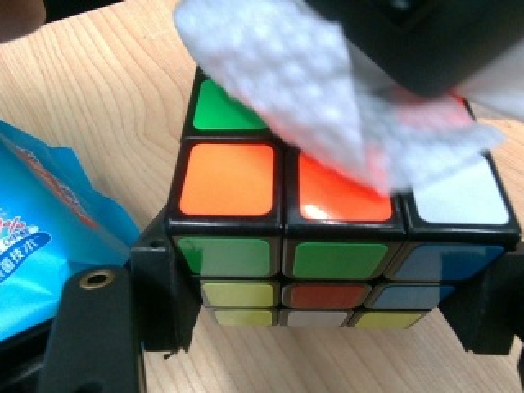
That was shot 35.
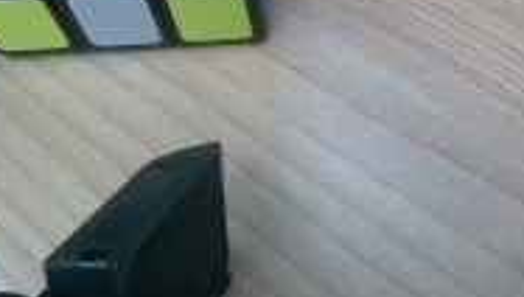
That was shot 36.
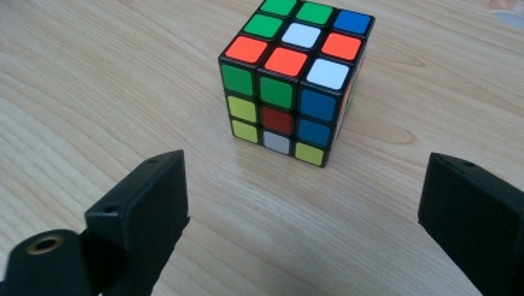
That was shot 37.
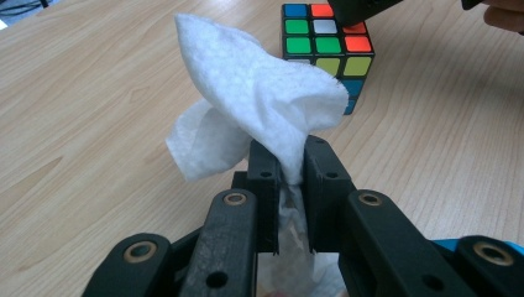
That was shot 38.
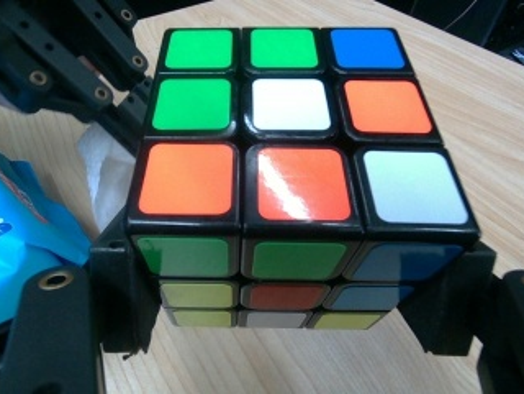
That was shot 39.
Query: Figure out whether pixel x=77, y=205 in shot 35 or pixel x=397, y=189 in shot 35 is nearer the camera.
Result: pixel x=397, y=189 in shot 35
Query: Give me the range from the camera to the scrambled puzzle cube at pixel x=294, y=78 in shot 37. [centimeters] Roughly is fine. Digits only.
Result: 12
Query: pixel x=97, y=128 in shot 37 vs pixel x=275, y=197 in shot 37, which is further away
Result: pixel x=97, y=128 in shot 37
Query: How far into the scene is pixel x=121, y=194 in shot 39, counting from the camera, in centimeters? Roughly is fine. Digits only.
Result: 17
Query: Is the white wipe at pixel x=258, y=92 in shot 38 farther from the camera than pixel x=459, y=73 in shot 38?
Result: No
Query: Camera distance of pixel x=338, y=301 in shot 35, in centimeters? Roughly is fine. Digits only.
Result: 7
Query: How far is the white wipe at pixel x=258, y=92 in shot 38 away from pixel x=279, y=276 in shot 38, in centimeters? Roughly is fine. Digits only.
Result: 7
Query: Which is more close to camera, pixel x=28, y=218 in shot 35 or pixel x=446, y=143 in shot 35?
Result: pixel x=446, y=143 in shot 35
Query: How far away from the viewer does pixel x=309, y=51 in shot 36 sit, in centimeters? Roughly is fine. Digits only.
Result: 13
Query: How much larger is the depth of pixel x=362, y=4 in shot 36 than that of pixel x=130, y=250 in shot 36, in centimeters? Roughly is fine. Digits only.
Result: 7
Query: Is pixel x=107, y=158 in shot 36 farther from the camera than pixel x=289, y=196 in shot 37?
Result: No
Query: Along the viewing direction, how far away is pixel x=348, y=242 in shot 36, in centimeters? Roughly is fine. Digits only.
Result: 10
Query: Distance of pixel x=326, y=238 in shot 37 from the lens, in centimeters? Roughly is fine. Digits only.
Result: 14
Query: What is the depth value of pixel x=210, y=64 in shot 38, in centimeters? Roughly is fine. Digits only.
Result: 9
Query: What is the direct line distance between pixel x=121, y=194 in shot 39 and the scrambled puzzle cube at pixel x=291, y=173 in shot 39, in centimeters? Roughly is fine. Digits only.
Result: 13
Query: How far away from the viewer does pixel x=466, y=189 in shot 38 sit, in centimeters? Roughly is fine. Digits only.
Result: 17
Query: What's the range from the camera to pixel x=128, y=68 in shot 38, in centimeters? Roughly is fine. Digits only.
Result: 24
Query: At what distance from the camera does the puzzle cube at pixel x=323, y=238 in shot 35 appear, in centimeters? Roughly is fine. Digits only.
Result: 5
